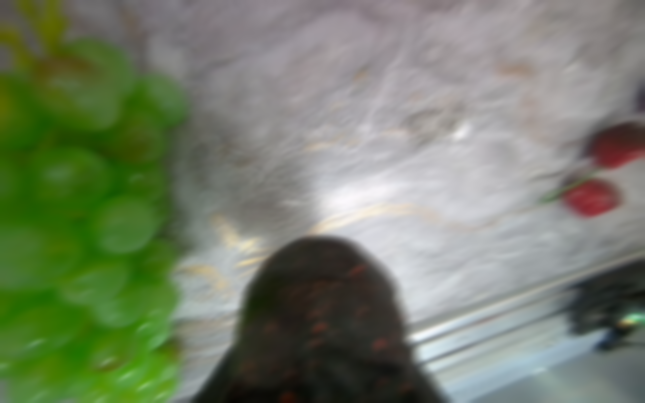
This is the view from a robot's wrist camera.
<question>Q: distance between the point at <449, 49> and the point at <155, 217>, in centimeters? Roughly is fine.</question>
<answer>16 cm</answer>
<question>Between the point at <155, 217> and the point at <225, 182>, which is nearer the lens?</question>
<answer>the point at <155, 217></answer>
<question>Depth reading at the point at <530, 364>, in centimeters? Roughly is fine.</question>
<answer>26 cm</answer>
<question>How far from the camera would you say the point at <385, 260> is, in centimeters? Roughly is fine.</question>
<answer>16 cm</answer>
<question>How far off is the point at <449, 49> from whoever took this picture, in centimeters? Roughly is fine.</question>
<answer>12 cm</answer>
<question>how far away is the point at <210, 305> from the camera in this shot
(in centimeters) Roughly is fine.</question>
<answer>14 cm</answer>
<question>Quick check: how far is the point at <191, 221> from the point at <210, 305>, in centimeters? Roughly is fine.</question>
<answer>6 cm</answer>
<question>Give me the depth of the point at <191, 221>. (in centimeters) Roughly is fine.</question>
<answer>12 cm</answer>
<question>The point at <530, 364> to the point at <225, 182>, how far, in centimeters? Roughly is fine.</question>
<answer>37 cm</answer>
